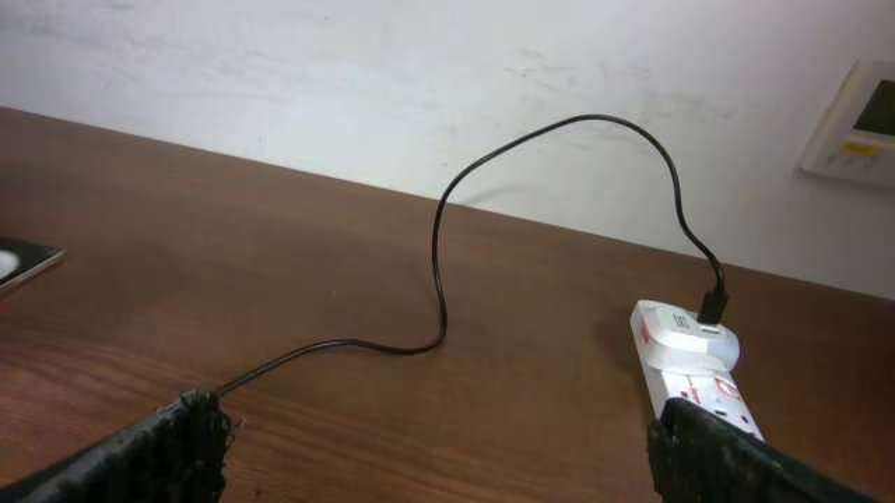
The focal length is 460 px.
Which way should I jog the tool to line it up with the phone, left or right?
Left for the phone.
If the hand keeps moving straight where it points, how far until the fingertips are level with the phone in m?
0.265m.
